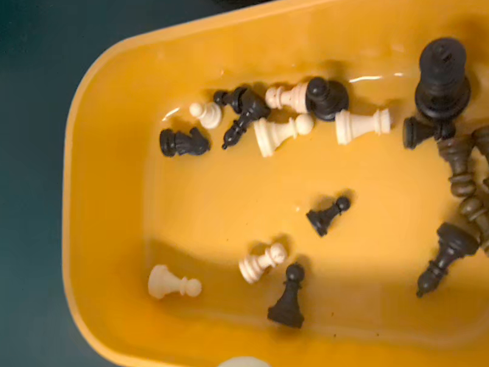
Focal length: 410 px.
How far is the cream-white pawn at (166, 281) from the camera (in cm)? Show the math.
True span ≈ 3.3 cm
Opposite edges: (148, 281), (199, 281)
Apparent span = 199 - 148 = 51 px
Depth = focal length × true span / apparent span = 410 × 3.3 / 51 = 26.5 cm
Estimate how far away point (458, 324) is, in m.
0.20
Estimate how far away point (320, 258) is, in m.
0.24
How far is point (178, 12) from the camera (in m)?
0.30
